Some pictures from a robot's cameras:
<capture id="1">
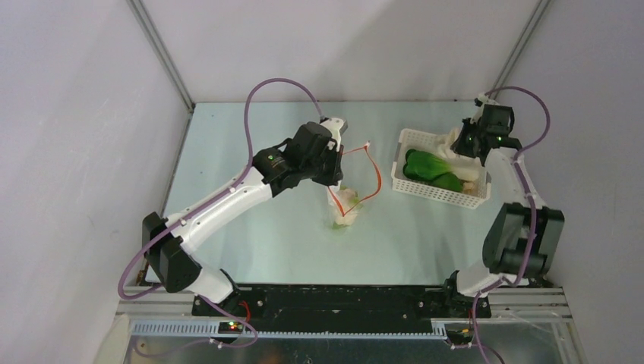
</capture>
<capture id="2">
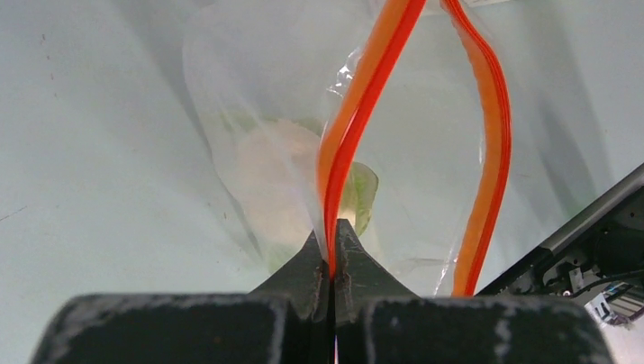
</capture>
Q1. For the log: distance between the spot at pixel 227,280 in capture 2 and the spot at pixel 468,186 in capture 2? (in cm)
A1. 26.3 centimetres

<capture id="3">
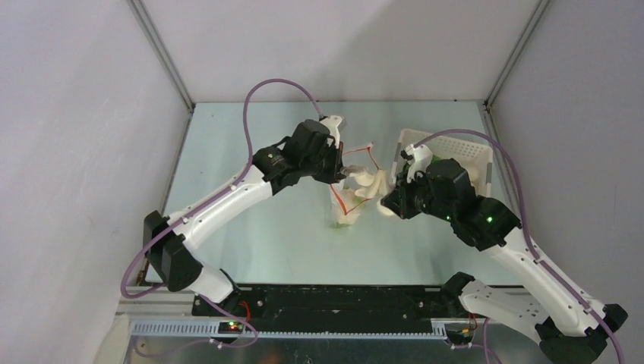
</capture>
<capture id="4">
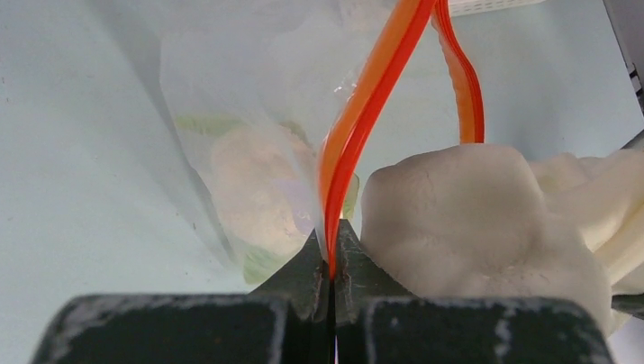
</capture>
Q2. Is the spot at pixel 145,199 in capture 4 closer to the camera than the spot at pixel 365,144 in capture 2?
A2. yes

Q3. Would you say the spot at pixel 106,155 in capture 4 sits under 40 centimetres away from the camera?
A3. yes

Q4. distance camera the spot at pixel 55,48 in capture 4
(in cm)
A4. 30.8 centimetres

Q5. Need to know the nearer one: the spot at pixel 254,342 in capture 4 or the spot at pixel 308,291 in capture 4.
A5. the spot at pixel 254,342 in capture 4

